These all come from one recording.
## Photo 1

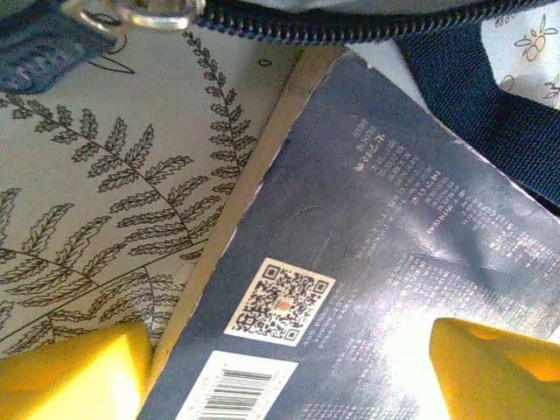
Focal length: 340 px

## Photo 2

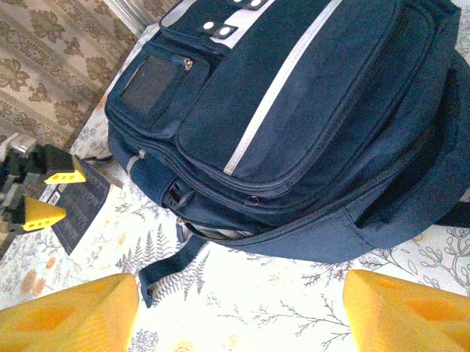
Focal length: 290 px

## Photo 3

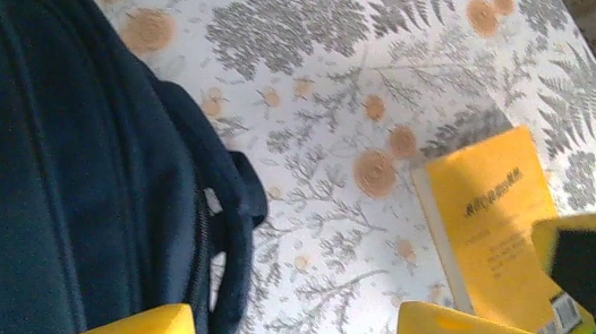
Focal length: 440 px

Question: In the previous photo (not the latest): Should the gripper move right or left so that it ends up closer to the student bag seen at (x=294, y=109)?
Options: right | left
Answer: right

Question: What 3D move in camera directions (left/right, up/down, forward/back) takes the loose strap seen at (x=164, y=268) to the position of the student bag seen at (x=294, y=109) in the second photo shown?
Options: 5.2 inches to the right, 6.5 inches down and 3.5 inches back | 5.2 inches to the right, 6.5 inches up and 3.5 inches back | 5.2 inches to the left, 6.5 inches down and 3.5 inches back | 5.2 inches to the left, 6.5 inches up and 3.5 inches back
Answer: 5.2 inches to the right, 6.5 inches up and 3.5 inches back

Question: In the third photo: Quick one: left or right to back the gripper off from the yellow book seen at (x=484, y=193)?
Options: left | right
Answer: left

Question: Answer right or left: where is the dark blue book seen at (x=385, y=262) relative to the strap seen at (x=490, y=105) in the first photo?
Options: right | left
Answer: left

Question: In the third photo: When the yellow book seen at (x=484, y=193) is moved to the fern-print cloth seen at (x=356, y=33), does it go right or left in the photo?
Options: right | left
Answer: left

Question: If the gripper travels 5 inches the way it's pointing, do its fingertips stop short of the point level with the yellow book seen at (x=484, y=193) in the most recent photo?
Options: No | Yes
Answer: Yes

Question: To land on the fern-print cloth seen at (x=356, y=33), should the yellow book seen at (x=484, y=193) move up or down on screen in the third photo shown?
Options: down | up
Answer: up

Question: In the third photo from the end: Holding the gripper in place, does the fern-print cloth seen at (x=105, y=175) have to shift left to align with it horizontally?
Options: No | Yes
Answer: No

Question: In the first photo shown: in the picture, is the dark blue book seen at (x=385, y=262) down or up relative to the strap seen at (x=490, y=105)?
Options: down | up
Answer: down

